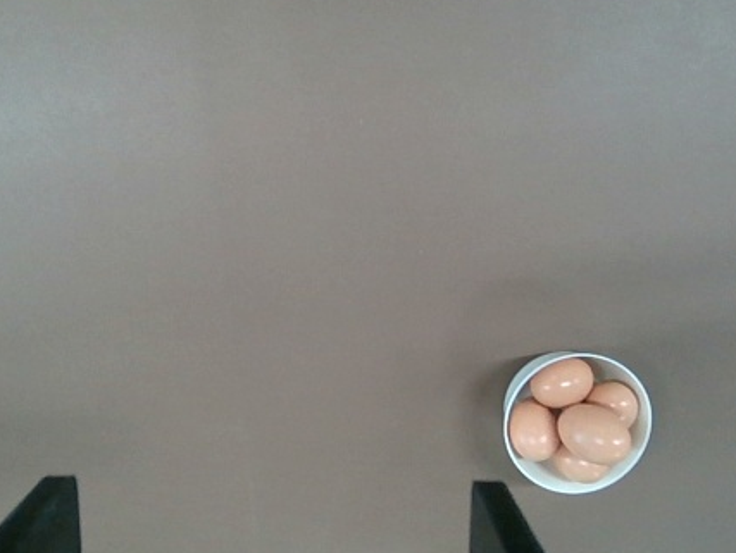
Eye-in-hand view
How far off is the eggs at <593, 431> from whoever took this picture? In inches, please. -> Its depth is about 20.6 inches.
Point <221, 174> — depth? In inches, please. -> Depth: 21.3 inches.
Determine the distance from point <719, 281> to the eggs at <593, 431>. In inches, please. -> I get 7.0 inches.
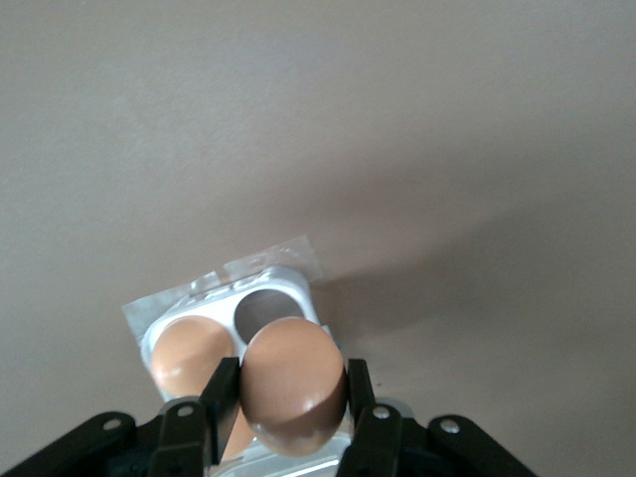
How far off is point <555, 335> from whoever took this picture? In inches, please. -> Its depth is about 10.2 inches.
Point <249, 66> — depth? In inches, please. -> Depth: 8.7 inches.
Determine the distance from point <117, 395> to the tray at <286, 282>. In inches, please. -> I get 6.1 inches.
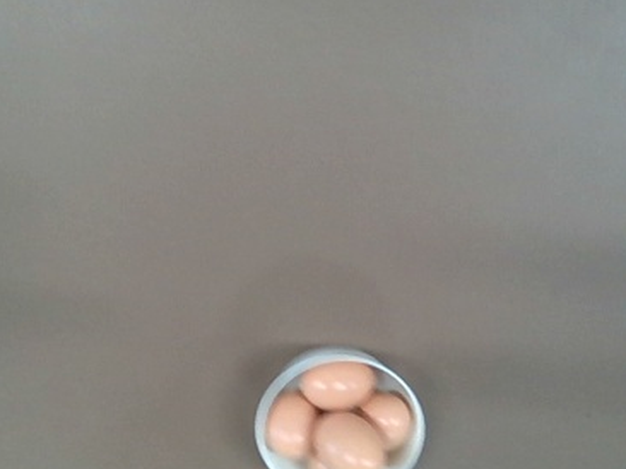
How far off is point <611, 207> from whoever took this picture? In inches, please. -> Its depth is about 19.3 inches.
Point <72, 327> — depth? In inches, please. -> Depth: 19.5 inches.
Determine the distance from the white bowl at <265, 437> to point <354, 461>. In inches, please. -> I get 2.8 inches.
